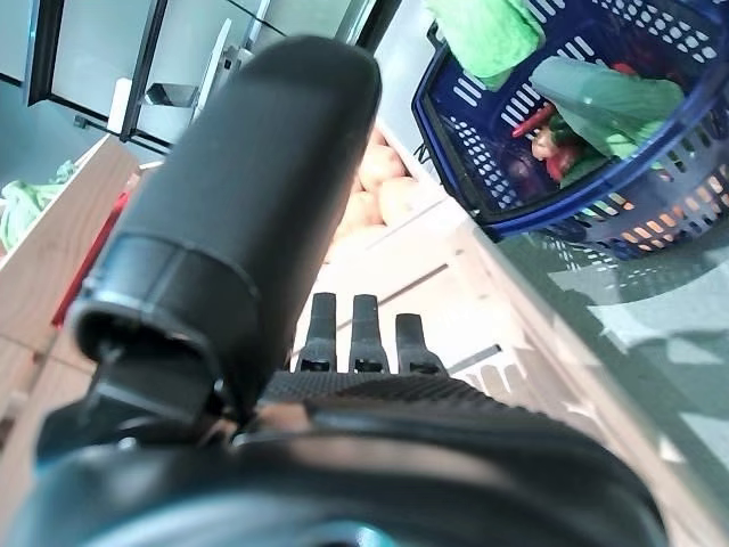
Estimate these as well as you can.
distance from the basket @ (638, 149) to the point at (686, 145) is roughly 54 mm
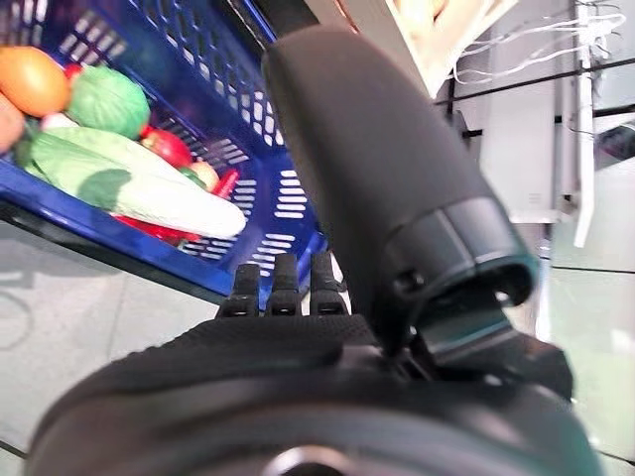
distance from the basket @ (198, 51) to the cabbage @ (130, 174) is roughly 184 mm
